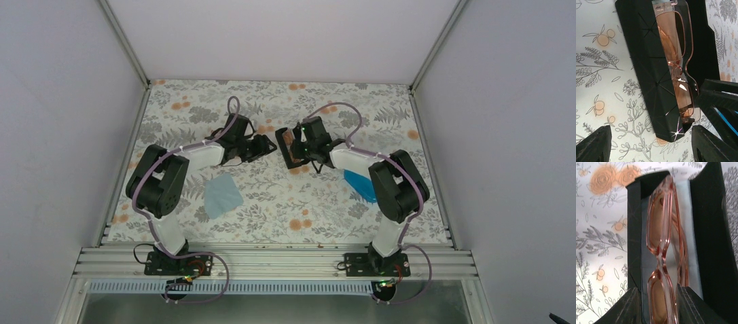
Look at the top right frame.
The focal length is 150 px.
> camera distance: the black case at pixel (x=650, y=67) less than the point at (x=636, y=124)? Return a boolean.
True
> How far does the camera sit from the point at (x=584, y=124)? I need it in inches. A rough figure will do. Leave out the unit.
5
> Is it the case that the point at (x=734, y=7) lies farther from the camera than the point at (x=634, y=102)? Return a boolean.
True
> Camera-to-point at (x=619, y=106) range? I need it in inches. A rough figure will do. Leave out the unit.
6
> What's the distance to the point at (x=683, y=113) from the camera position? I need it in inches. A rough figure will do. Leave out the unit.
8
> How far are the point at (x=634, y=102) and the point at (x=584, y=124) from each other? I need it in inches. A rough figure will do. Leave out the unit.
2
